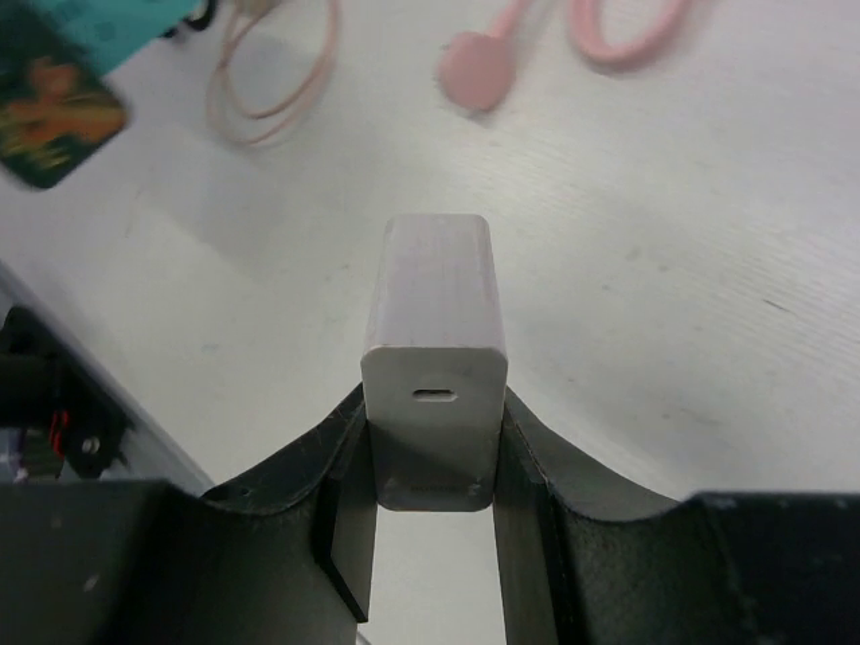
(1) Give me the range from the camera to the white adapter located at [434, 363]. Report lengths in cm. Answer in JSON.
Solution: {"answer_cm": 10.2}
(2) What's the actual width across the white adapter located at [434, 363] in cm? Answer in JSON.
Solution: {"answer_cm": 2.8}
